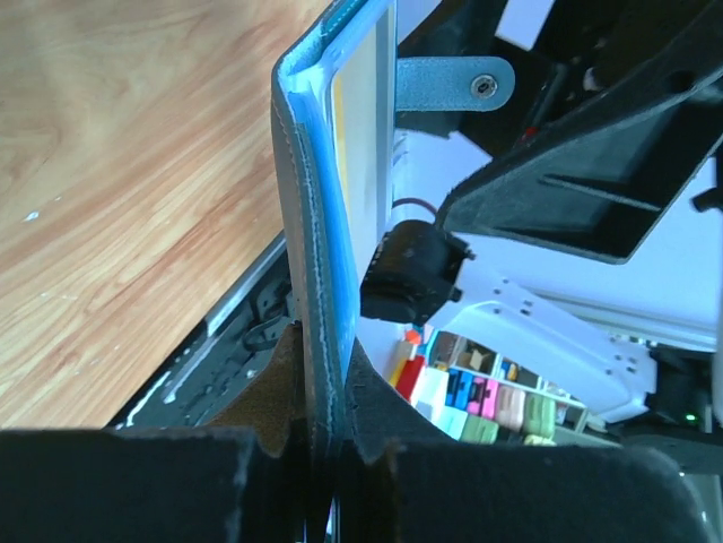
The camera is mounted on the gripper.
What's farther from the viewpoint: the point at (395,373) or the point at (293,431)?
the point at (395,373)

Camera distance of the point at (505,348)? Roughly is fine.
approx. 17 inches

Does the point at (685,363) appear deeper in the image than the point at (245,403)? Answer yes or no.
yes

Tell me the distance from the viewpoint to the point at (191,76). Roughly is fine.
approx. 12 inches

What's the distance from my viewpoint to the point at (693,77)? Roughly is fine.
approx. 6 inches

